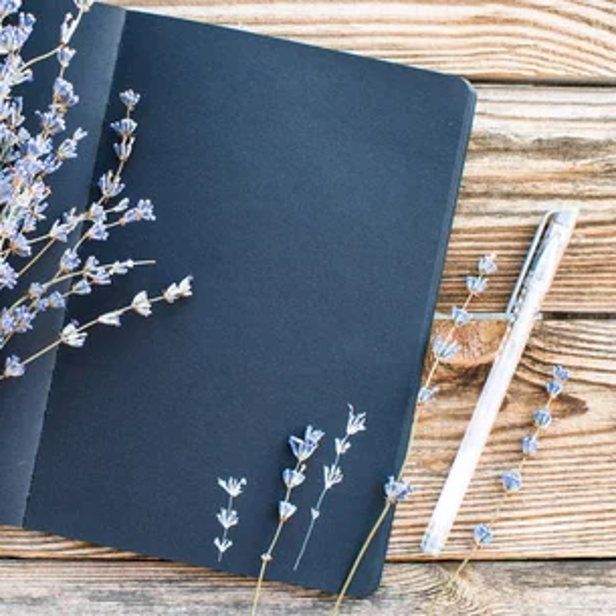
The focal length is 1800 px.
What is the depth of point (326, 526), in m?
0.695
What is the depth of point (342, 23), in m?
0.715
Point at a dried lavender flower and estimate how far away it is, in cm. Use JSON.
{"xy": [285, 503], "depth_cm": 68.5}
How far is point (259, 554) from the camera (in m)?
0.697
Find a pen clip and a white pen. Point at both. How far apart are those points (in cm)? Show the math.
Pen clip: at (528, 265), depth ≈ 71.0 cm
White pen: at (501, 370), depth ≈ 70.3 cm
Gap in the image plane ≈ 4.3 cm
Depth gap = 71.0 − 70.3 = 0.7 cm
Straight-line distance = √(gap in the image plane² + depth gap²) = √(4.3² + 0.7²) = 4.4 cm
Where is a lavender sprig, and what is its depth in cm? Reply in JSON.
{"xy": [396, 479], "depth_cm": 69.2}
